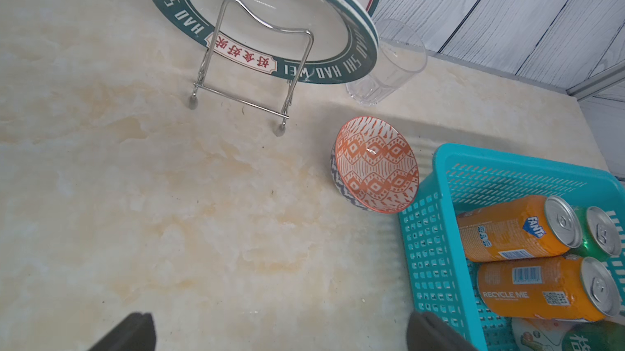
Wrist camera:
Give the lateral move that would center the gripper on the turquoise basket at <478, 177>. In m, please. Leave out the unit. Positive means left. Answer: -0.259
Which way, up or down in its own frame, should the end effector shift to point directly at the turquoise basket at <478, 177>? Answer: down
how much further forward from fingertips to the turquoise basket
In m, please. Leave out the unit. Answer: 0.238
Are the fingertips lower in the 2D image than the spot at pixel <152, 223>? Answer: yes
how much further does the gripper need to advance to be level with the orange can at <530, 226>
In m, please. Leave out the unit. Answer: 0.174
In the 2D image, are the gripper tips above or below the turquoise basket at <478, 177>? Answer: below
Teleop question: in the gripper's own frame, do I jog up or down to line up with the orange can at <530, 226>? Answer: down
